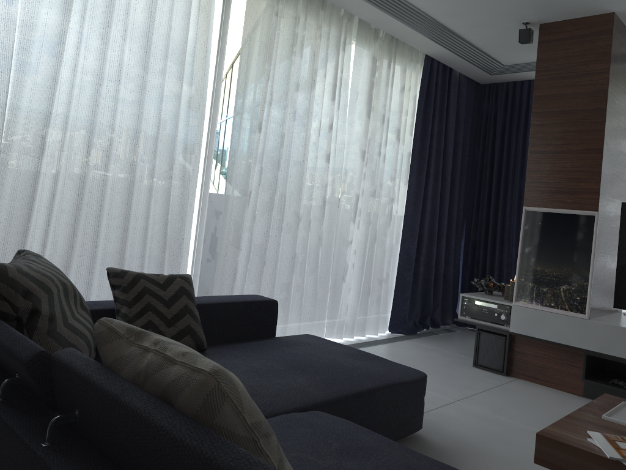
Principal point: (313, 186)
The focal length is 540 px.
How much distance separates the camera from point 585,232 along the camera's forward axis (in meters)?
3.58

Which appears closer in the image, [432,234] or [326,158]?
[326,158]

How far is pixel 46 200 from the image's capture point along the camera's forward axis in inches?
106

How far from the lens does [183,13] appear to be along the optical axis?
10.5 feet

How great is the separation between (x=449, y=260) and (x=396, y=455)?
4.02m

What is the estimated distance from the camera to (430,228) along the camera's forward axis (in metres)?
5.19

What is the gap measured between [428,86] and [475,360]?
2483mm

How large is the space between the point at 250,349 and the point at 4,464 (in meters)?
1.39

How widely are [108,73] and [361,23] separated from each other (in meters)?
2.18

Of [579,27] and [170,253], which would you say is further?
[579,27]

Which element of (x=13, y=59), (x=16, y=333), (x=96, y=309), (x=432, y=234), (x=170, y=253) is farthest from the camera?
(x=432, y=234)

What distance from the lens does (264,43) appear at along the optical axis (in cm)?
359

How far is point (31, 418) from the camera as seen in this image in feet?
4.17

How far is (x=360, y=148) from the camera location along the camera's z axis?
435cm

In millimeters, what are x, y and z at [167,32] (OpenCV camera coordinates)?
(-845, -891, 3129)

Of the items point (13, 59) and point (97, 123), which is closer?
point (13, 59)

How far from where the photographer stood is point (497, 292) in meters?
4.50

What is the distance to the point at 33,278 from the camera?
5.52 feet

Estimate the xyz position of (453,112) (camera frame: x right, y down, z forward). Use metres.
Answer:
(1.39, -0.73, 5.36)

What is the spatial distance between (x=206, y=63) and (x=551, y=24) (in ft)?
8.15

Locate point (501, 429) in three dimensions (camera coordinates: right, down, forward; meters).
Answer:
(0.97, 1.24, 2.77)

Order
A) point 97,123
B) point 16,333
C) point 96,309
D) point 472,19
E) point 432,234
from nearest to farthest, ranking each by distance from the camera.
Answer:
1. point 16,333
2. point 96,309
3. point 97,123
4. point 472,19
5. point 432,234

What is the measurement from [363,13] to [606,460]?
3326mm
